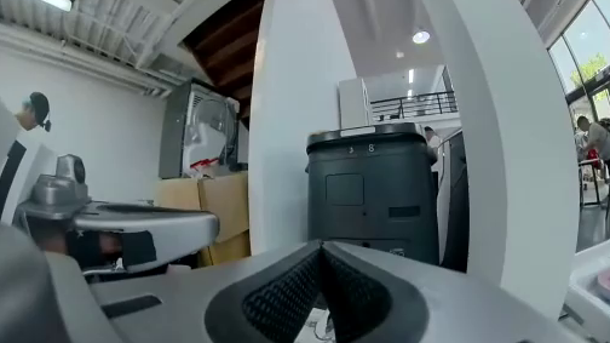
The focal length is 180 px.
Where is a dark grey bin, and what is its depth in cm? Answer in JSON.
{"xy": [373, 189], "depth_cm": 68.7}
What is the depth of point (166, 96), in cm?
265.8
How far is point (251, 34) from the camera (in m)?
1.797
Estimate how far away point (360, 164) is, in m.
0.723
